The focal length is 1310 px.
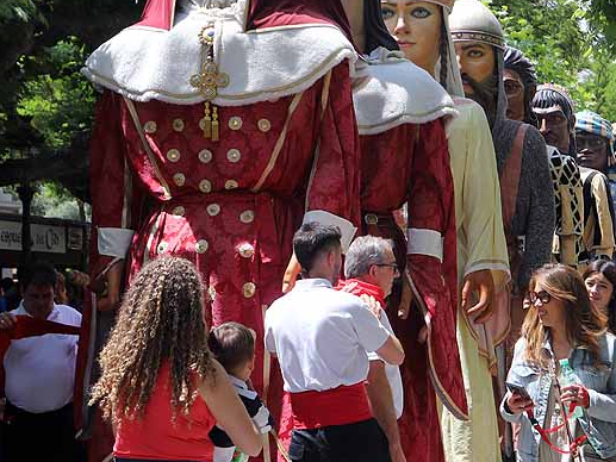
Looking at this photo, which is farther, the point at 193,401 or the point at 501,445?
the point at 501,445

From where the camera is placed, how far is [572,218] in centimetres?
876

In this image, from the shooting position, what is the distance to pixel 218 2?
5.83 m

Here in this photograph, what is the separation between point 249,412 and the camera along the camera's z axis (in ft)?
14.5

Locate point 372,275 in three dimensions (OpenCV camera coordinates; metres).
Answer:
(0.23, 0.16, 4.75)

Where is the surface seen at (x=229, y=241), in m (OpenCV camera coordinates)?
(-0.33, 0.04, 5.52)

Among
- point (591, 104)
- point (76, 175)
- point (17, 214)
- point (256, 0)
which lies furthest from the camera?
point (591, 104)

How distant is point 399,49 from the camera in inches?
269

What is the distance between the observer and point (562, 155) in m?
8.97

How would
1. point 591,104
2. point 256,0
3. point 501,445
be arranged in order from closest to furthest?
point 256,0 → point 501,445 → point 591,104

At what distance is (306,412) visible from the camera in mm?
4558

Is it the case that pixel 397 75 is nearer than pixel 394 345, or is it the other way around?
pixel 394 345

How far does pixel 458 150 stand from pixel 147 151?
182 cm

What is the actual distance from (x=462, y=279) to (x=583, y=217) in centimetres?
244

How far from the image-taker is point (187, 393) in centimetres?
392

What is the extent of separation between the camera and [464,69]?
812 centimetres

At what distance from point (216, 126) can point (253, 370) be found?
3.41ft

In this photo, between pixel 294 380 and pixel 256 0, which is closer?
pixel 294 380

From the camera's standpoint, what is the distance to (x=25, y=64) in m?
13.7

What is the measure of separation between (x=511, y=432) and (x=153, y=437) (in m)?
4.14

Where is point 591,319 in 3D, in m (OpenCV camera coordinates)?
(1.02, 0.32, 4.64)

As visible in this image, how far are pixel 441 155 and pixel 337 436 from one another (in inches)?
82.3

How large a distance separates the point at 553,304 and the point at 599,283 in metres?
1.72
